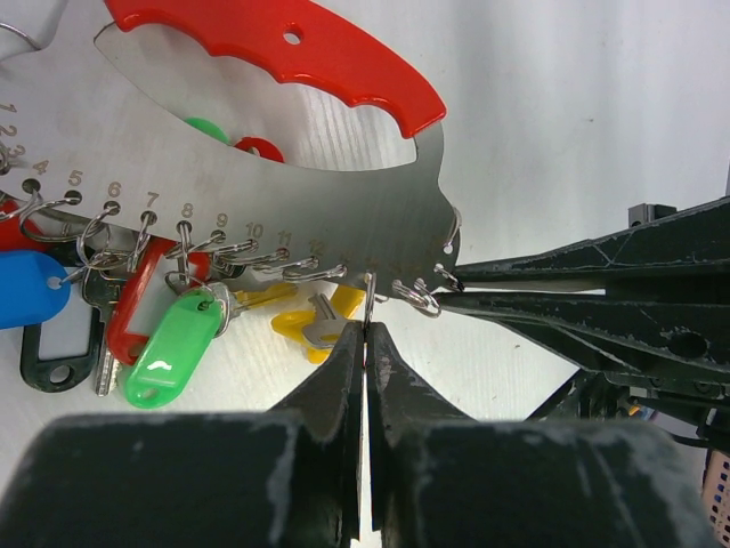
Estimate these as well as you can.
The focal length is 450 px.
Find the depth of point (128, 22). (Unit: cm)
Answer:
~12.7 cm.
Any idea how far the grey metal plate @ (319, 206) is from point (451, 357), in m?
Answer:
~0.161 m.
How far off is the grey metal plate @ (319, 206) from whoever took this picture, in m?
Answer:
~0.143 m.
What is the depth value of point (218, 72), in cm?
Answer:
~15.5 cm.
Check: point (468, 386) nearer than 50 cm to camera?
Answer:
Yep.
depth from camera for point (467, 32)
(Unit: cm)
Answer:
~22.3 cm.
